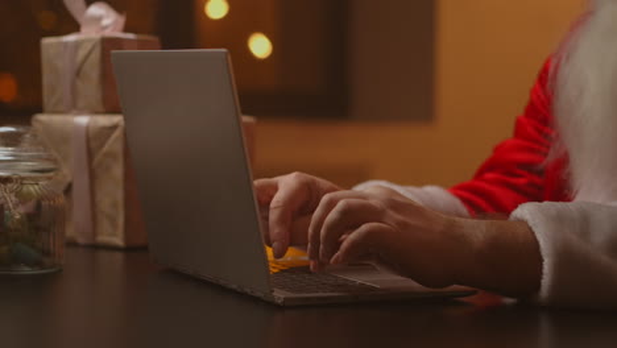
Teleop here, how wide is the wrapped present seen at (102, 177) so I can set the jaws?
22 cm
If you measured from the camera, would the wrapped present seen at (102, 177) or the laptop seen at (220, 186) be closer?
The laptop
Along the viewing direction, how far away is the laptop keyboard?
131 cm
